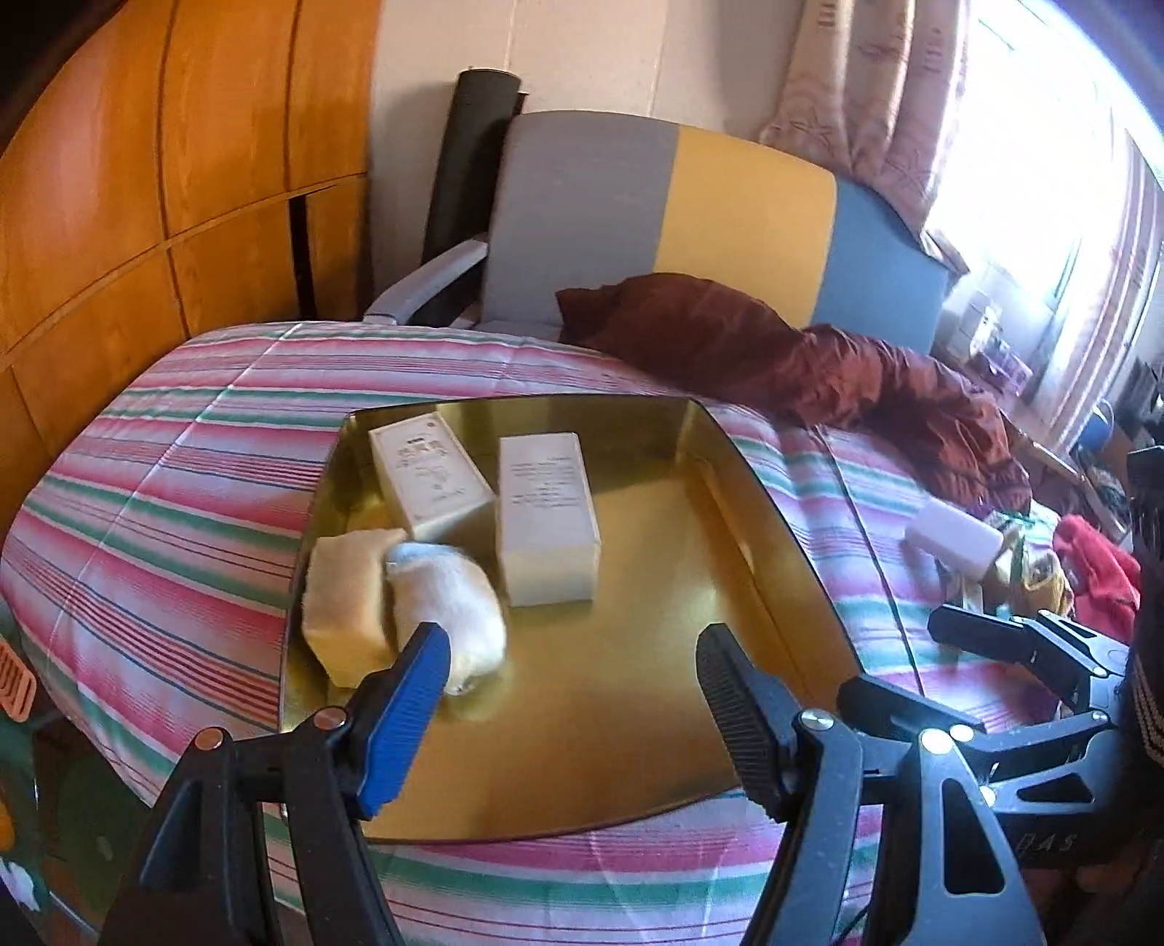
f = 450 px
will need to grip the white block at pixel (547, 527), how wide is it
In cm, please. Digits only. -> 5.1
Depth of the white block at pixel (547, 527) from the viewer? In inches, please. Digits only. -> 9.2
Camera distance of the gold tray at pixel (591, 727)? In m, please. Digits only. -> 0.212
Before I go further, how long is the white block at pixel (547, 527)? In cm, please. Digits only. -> 10.5
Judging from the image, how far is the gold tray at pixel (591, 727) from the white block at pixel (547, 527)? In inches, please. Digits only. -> 4.2
